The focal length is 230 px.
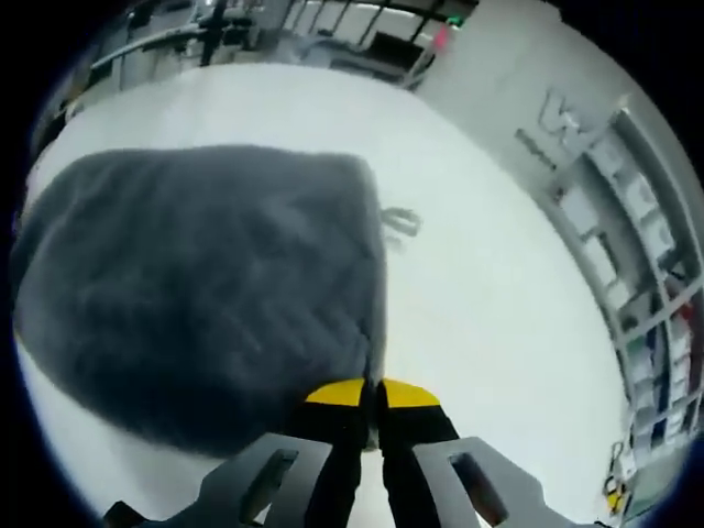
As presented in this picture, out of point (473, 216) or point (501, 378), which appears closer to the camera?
point (501, 378)

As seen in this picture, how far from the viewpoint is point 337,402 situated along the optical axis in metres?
0.084

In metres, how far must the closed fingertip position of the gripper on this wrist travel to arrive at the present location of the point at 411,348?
0.034

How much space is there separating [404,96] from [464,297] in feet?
2.626

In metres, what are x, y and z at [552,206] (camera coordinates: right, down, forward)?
(1.501, -0.553, 1.381)

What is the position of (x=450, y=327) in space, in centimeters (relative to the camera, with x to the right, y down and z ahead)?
(6.8, 4.3, 17.9)

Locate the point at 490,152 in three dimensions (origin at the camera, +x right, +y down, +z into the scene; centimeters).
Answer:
(131.0, -130.1, 198.1)

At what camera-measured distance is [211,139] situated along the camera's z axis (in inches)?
7.09

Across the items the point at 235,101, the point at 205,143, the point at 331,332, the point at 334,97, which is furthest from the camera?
the point at 334,97

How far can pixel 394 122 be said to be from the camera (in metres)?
0.396

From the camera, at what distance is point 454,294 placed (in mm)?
201

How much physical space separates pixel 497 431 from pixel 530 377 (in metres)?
0.086

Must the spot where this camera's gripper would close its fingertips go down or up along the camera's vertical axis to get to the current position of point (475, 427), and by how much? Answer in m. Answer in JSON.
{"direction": "down", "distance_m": 0.063}

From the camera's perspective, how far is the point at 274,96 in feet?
0.938

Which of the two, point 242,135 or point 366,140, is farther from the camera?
point 366,140

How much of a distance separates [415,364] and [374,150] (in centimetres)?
26.9

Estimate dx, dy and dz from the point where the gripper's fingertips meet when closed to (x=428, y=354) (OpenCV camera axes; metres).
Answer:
(0.033, 0.002, 0.030)

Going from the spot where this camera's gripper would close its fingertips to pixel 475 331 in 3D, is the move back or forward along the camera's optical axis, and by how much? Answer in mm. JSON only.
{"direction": "forward", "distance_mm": 61}

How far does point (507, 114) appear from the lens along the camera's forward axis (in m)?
1.630

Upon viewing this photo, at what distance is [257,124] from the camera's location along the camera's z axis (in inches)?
8.74

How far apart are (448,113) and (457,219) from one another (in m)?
2.550

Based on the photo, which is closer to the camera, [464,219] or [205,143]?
[205,143]

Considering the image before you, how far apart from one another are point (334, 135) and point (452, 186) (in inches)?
7.51

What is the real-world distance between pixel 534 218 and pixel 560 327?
13.77 inches

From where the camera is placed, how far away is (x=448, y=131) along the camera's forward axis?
56.0 cm

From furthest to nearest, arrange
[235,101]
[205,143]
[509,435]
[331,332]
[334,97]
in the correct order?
[334,97]
[235,101]
[205,143]
[509,435]
[331,332]

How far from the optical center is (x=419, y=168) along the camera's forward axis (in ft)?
1.018
